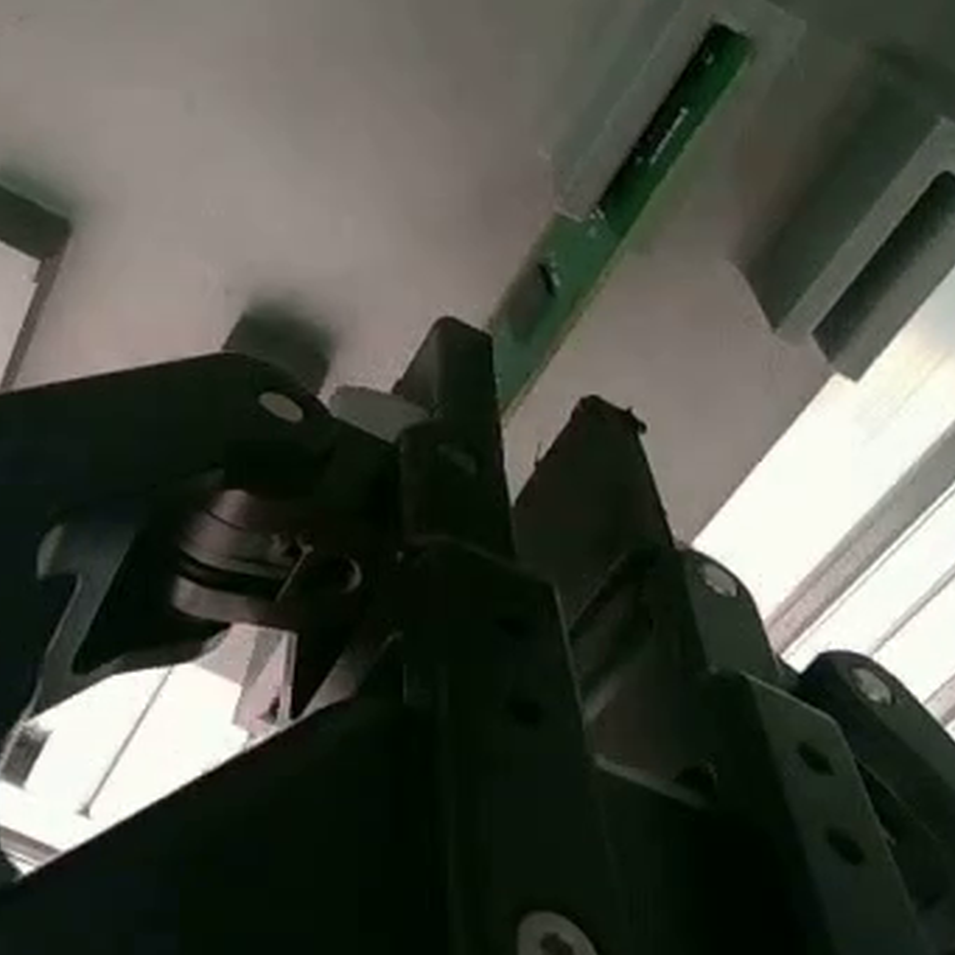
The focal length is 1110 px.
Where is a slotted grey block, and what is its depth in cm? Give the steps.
Pixel: (911, 189)
Opposite edges: (802, 338), (954, 123)
Size in pixels = √((954 - 802)² + (338 - 123)²) = 263 px
Physical size ≈ 3.3 cm
Distance = focal length × physical size / size in pixels = 1110 × 3.3 / 263 = 13.9 cm
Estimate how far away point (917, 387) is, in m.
0.190
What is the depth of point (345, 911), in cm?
7.0
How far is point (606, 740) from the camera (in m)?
0.121
